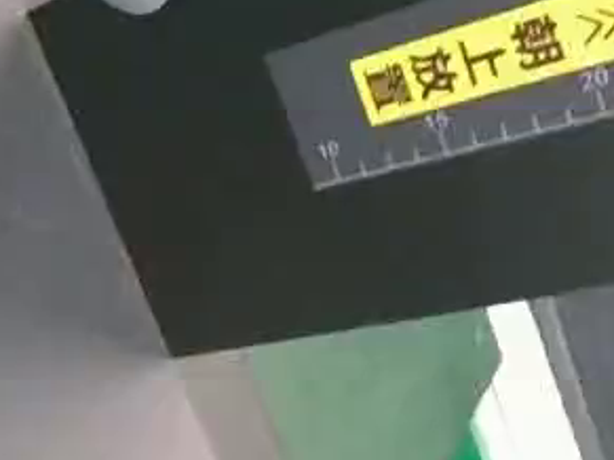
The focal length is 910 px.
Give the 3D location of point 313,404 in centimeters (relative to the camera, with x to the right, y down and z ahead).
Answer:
(0.3, 9.0, 47.7)

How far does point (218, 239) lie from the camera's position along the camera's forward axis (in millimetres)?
335

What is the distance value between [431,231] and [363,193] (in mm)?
26

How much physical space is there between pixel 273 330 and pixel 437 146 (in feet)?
0.328

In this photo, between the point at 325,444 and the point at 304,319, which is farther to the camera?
the point at 325,444

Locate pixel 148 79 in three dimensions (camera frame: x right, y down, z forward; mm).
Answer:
(-57, -55, 324)

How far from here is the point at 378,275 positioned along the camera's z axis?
31.1 cm

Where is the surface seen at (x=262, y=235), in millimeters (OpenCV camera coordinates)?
(-16, 2, 326)

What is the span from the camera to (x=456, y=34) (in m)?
0.269

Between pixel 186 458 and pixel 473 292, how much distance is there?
14.5cm

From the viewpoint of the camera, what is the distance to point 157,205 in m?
0.343

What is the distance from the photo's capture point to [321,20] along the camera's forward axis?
28.6 centimetres

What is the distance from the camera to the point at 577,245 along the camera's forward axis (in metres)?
0.277

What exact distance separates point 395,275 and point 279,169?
0.176 feet

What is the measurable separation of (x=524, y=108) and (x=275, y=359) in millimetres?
223

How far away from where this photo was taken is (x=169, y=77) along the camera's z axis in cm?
31.9

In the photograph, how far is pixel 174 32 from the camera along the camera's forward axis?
31.2 centimetres

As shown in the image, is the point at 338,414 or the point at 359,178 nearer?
the point at 359,178

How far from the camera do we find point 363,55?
0.932 feet

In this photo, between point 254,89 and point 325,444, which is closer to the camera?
point 254,89

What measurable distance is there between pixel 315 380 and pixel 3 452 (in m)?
0.217
